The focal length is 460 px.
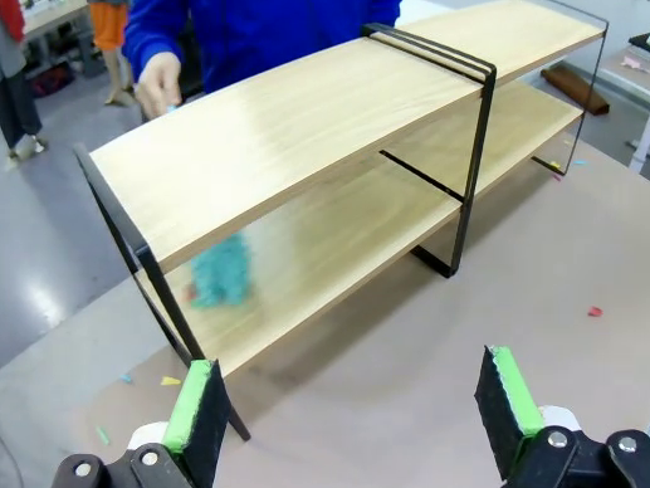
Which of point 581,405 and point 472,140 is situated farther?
point 472,140

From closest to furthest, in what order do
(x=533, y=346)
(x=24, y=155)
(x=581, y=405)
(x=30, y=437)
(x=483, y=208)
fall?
1. (x=581, y=405)
2. (x=533, y=346)
3. (x=483, y=208)
4. (x=30, y=437)
5. (x=24, y=155)

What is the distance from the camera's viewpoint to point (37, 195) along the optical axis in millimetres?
2374

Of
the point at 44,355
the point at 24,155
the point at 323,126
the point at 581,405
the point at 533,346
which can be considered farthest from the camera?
the point at 24,155

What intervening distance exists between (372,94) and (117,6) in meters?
2.73

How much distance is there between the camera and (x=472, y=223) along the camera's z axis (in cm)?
80.3

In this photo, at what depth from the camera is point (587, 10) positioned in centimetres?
262.7

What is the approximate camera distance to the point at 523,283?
702 millimetres

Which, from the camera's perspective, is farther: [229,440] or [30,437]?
[30,437]

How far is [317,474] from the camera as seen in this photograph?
1.704 ft

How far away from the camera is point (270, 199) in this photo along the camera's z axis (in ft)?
1.17

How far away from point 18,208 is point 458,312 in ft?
8.68

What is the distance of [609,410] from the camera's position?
0.53 meters

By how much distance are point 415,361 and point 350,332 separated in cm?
10.6

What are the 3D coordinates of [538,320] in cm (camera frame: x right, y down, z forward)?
(33.1, 11.8, 64.9)

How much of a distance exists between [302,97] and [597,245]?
62.0 centimetres

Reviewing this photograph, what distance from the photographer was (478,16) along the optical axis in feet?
2.10

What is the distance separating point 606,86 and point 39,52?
4.99 meters

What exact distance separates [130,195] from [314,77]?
0.25m

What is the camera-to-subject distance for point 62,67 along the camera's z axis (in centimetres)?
361.8

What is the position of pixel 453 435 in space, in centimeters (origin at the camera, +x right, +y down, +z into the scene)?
(16.4, 24.9, 54.0)

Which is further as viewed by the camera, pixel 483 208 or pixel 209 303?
pixel 483 208

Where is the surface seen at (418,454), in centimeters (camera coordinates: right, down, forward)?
(11.5, 26.7, 52.7)
